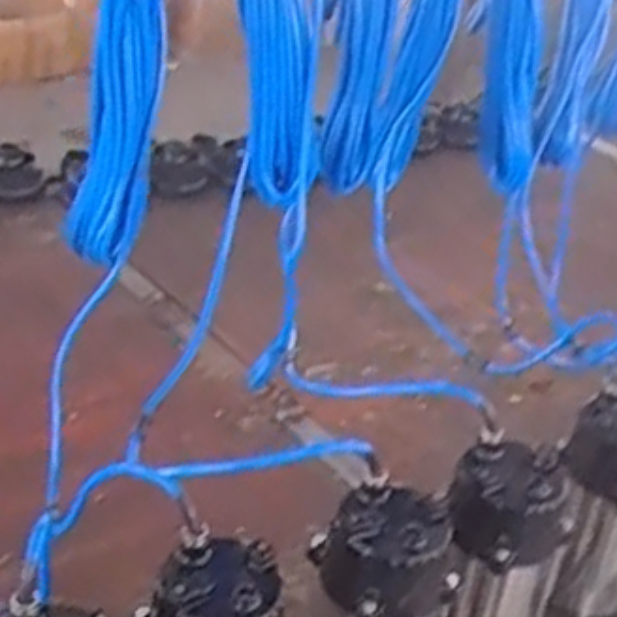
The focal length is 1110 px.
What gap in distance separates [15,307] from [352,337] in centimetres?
48.2

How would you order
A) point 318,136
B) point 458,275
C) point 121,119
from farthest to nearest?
point 458,275 → point 318,136 → point 121,119

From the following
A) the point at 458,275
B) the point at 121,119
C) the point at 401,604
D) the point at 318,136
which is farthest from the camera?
the point at 458,275

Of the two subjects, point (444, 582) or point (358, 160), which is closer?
point (444, 582)

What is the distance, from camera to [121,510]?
110.6 cm

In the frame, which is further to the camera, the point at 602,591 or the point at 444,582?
the point at 602,591

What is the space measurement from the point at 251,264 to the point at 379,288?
27.3 centimetres

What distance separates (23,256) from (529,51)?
30.79 inches

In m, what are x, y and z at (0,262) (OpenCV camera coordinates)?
(-0.431, -0.065, 1.531)

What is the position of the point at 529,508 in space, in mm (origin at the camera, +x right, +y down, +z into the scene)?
(168, 153, 852)

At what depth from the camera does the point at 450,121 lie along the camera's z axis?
6.795 feet

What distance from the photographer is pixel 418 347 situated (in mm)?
1652

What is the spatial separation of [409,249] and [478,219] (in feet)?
0.518

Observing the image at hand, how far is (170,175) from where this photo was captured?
1711 millimetres

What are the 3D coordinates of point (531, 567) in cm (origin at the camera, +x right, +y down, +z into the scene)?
(17.7, 20.6, 89.1)

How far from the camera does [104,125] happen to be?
0.873 meters

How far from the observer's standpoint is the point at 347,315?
1594 mm

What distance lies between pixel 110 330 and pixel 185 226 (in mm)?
464

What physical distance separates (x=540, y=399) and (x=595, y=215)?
76.2 cm

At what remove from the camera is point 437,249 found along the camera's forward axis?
5.493ft

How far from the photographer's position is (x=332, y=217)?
1534mm

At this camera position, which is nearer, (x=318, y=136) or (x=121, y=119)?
(x=121, y=119)

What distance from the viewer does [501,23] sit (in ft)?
3.638
